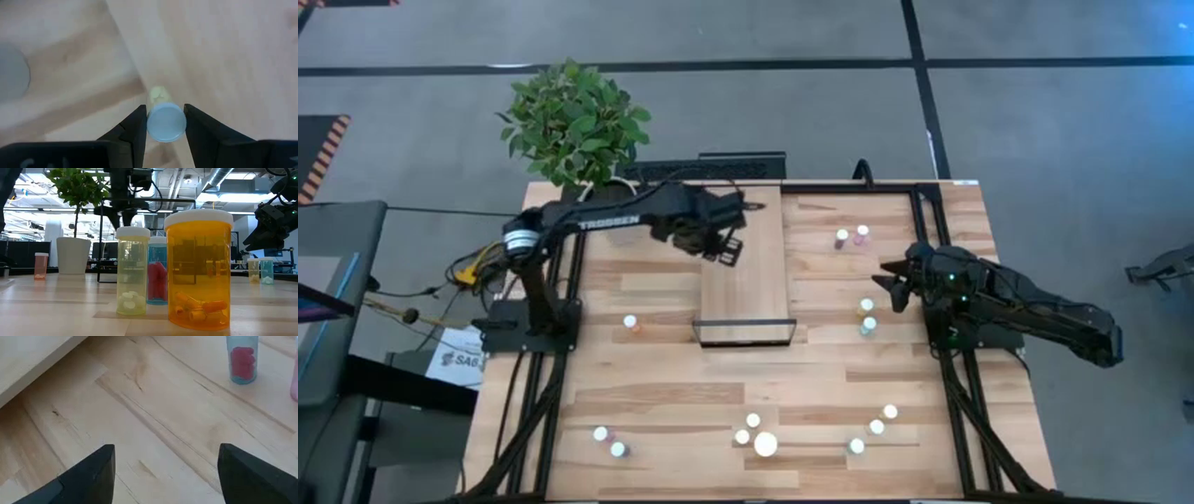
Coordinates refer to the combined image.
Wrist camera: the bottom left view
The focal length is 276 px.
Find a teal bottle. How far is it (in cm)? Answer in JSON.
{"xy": [243, 345], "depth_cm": 20.2}
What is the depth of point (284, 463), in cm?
19.6
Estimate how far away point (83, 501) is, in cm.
6.8
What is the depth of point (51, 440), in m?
0.27
